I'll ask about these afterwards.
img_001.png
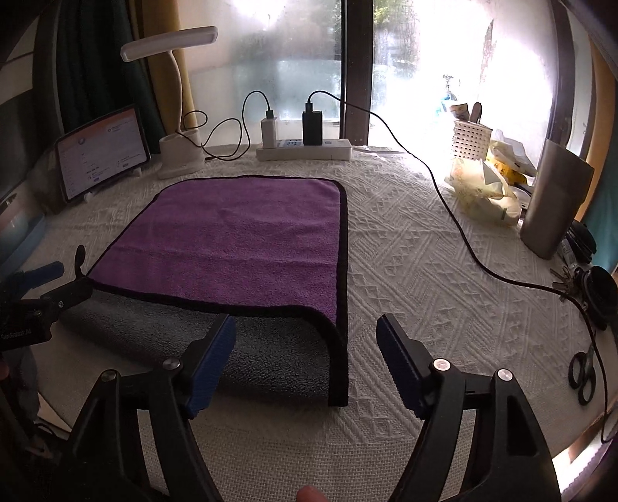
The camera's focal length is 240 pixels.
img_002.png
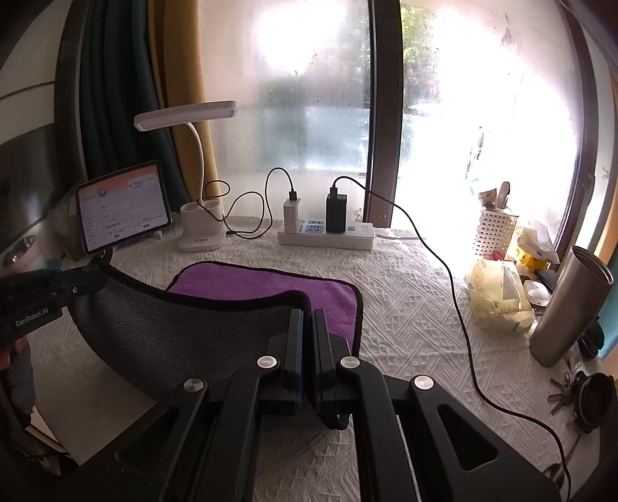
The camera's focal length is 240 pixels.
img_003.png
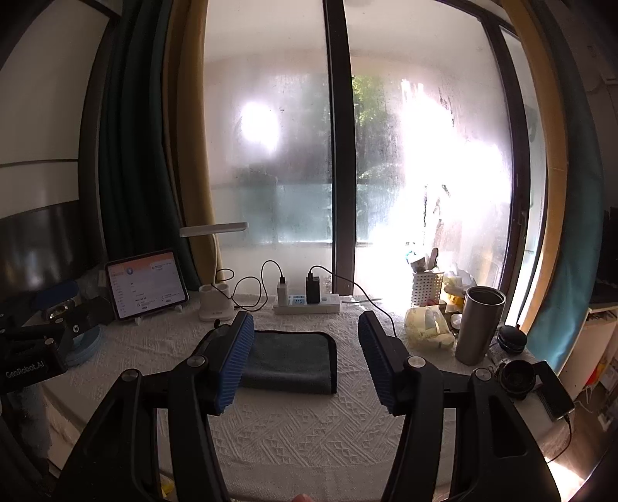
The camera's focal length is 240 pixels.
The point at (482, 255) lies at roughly 835 mm from the camera.
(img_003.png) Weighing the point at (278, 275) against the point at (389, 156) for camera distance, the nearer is the point at (389, 156).
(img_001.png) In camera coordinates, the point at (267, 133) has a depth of 411 mm.
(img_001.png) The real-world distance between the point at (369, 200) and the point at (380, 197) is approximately 20 mm.
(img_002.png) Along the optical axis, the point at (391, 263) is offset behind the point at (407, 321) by 117 mm.
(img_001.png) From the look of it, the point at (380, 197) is 318 mm from the camera.
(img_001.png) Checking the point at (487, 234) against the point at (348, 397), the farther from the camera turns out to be the point at (487, 234).
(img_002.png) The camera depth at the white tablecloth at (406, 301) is 325 mm.
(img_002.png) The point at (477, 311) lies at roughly 254 mm from the camera.
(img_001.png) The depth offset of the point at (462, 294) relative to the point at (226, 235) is -67 mm.
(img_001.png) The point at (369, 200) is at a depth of 314 mm.
